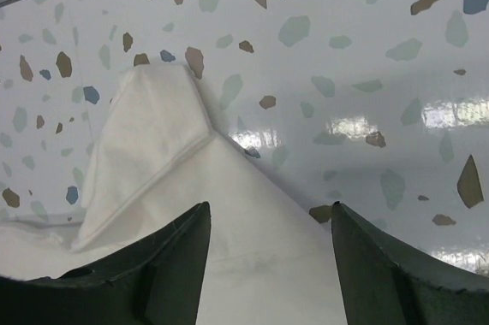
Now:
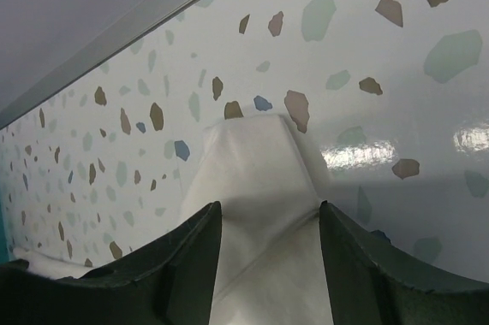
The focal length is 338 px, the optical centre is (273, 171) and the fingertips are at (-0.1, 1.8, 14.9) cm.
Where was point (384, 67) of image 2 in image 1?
[254, 34]
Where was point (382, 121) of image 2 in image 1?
[253, 71]
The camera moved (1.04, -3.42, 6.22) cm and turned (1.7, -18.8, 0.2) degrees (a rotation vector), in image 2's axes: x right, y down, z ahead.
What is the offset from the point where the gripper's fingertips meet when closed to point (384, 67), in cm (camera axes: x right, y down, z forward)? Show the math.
Same point in image 1: (254, 34)
Lens distortion: small
With the camera's turn undone = (254, 34) rotated by (-1.7, 18.8, -0.2) degrees = (366, 41)
Parallax in y = 41 - 67 = -26 px
Pixels from centre = 41 - 171 = -130 px
Depth = (focal length · move down - pixels from centre · move ahead) / parallax = (338 · (-3.42) - (-130) · 6.22) / (-26) = (-1155.96 - (-808.6)) / (-26) = -347.36 / (-26) = 13.4 cm
Right of the camera = (x - centre x) · depth / focal length = (384 - 273) · 13.4 / 338 = 4.4 cm
Down from the camera = (y - centre y) · depth / focal length = (67 - 171) · 13.4 / 338 = -4.1 cm
Offset = (right, down, depth) - fingertips = (4.4, -4.1, 13.4) - (-0.1, 1.8, 14.9) = (4.5, -5.9, -1.5) cm
Is that point where the fingertips would close? no
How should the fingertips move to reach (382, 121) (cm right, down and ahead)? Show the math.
Same point in image 1: (253, 71)
Lens distortion: small
With the camera's turn undone = (253, 71) rotated by (-1.7, 18.8, -0.2) degrees = (366, 78)
Parallax in y = 78 - 121 = -43 px
Pixels from centre = 78 - 171 = -93 px
Depth = (focal length · move down - pixels from centre · move ahead) / parallax = (338 · (-3.42) - (-93) · 6.22) / (-43) = (-1155.96 - (-578.46)) / (-43) = -577.5 / (-43) = 13.4 cm
Right of the camera = (x - centre x) · depth / focal length = (382 - 273) · 13.4 / 338 = 4.3 cm
Down from the camera = (y - centre y) · depth / focal length = (121 - 171) · 13.4 / 338 = -2.0 cm
Offset = (right, down, depth) - fingertips = (4.3, -2.0, 13.4) - (-0.1, 1.8, 14.9) = (4.4, -3.8, -1.5) cm
Is that point where the fingertips would close? no
